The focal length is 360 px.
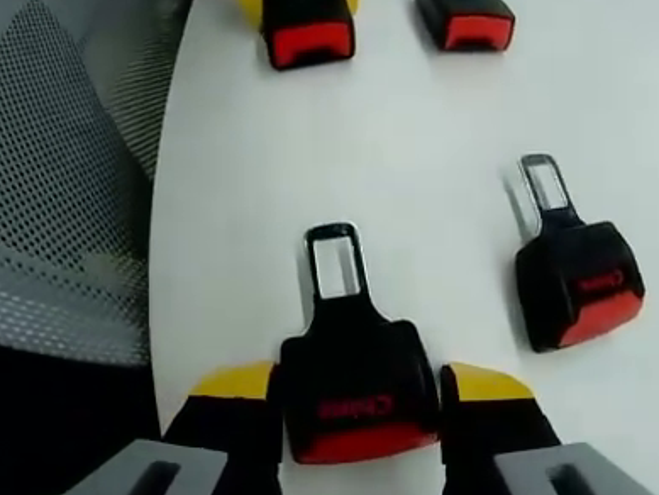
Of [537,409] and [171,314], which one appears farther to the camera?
[171,314]

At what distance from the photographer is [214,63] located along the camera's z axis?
0.675 feet

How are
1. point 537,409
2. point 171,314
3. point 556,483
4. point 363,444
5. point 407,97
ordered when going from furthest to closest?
point 407,97
point 171,314
point 363,444
point 537,409
point 556,483

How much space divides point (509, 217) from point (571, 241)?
39mm

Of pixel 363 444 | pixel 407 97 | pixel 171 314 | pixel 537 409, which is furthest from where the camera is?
pixel 407 97

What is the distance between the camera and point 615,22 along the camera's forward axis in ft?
0.718

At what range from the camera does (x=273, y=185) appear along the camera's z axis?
167 millimetres

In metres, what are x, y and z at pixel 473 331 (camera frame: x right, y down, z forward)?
(0.058, 0.035, 0.136)

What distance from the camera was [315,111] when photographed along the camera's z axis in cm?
18.3

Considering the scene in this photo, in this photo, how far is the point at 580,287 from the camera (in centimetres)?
10.9

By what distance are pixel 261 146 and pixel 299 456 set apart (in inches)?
5.59

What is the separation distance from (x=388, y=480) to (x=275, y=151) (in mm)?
157

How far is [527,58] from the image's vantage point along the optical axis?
0.650 feet

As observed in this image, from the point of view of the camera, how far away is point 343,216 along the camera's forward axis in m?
0.159

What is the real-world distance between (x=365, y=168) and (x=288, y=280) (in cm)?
6.4

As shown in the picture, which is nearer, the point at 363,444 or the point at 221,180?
the point at 363,444

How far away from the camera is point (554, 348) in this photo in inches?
4.59

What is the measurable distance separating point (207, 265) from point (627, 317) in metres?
0.183

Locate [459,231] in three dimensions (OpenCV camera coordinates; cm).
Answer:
(5.8, -0.7, 15.3)

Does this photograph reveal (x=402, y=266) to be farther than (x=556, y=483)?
Yes

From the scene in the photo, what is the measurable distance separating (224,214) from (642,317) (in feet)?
0.710

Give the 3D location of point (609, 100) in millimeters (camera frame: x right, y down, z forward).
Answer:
(199, -101, 183)

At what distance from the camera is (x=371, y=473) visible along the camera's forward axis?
0.117 meters
